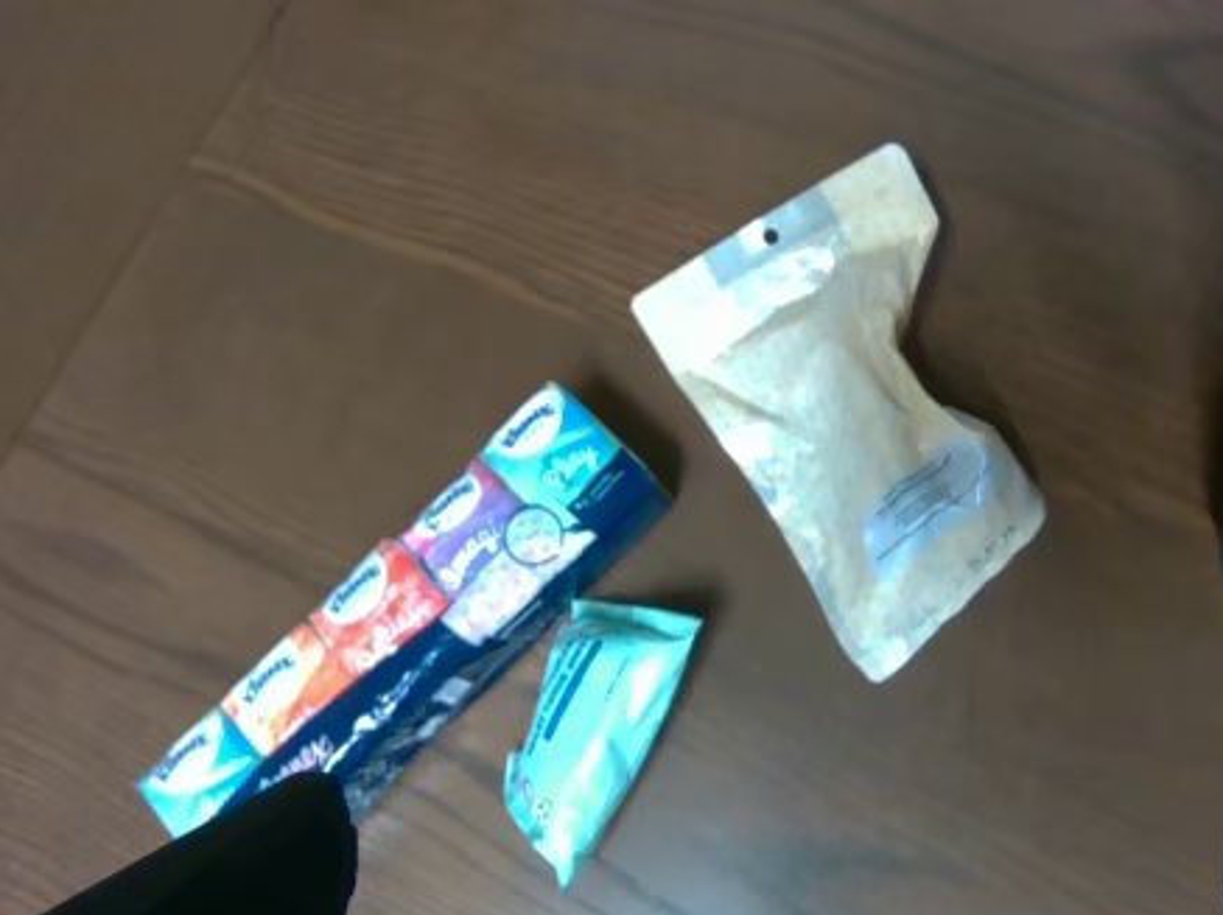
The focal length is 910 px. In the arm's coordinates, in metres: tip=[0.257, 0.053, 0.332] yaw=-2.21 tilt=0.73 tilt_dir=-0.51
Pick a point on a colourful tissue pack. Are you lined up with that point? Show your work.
Colourful tissue pack: pixel (451, 597)
Where the gripper would land if lowered straight down: (801, 773)
Offset right in the image ≈ -0.153 m
Offset up in the image ≈ 0.075 m
Image right, in the arm's axes = (cos(yaw), sin(yaw)) = (cos(-2.21), sin(-2.21)) = (-0.597, -0.803)
Image up, in the arm's axes = (-sin(yaw), cos(yaw)) = (0.803, -0.597)
Move = offset right × image right + offset up × image up = -0.153 × (-0.597, -0.803) + 0.075 × (0.803, -0.597) = (0.152, 0.078) m
Target = tip + move = (0.257, 0.053) + (0.152, 0.078) = (0.409, 0.131) m
Length of the move = √(0.152² + 0.078²) = 0.171 m
Lined up (within 0.02 m)? 0.171 ≥ 0.02, so no
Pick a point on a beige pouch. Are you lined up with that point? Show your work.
Beige pouch: pixel (899, 493)
Where the gripper would land if lowered straight down: (801, 773)
Offset right in the image ≈ 0.046 m
Offset up in the image ≈ 0.120 m
Image right, in the arm's axes = (cos(yaw), sin(yaw)) = (cos(-2.21), sin(-2.21)) = (-0.597, -0.803)
Image up, in the arm's axes = (-sin(yaw), cos(yaw)) = (0.803, -0.597)
Move = offset right × image right + offset up × image up = 0.046 × (-0.597, -0.803) + 0.120 × (0.803, -0.597) = (0.069, -0.109) m
Target = tip + move = (0.257, 0.053) + (0.069, -0.109) = (0.326, -0.056) m
Length of the move = √(0.069² + (-0.109)²) = 0.129 m
Lined up (within 0.02 m)? 0.129 ≥ 0.02, so no
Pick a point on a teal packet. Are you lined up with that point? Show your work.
Teal packet: pixel (619, 656)
Where the gripper would land if lowered straight down: (801, 773)
Offset right in the image ≈ -0.078 m
Offset up in the image ≈ 0.049 m
Image right, in the arm's axes = (cos(yaw), sin(yaw)) = (cos(-2.21), sin(-2.21)) = (-0.597, -0.803)
Image up, in the arm's axes = (-sin(yaw), cos(yaw)) = (0.803, -0.597)
Move = offset right × image right + offset up × image up = -0.078 × (-0.597, -0.803) + 0.049 × (0.803, -0.597) = (0.086, 0.033) m
Target = tip + move = (0.257, 0.053) + (0.086, 0.033) = (0.343, 0.086) m
Length of the move = √(0.086² + 0.033²) = 0.092 m
Lined up (within 0.02 m)? 0.092 ≥ 0.02, so no
